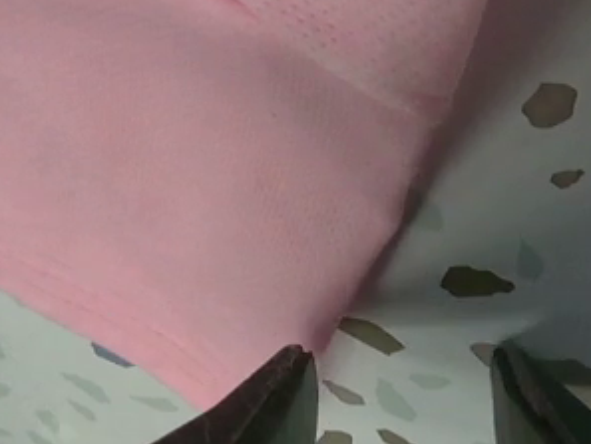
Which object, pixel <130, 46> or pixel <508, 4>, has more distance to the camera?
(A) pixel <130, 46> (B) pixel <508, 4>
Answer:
A
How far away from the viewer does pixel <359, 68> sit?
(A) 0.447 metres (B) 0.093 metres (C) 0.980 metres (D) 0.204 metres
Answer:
B
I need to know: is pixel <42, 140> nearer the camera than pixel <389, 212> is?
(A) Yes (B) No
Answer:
B
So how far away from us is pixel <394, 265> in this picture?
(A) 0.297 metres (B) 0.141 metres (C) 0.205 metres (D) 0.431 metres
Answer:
B
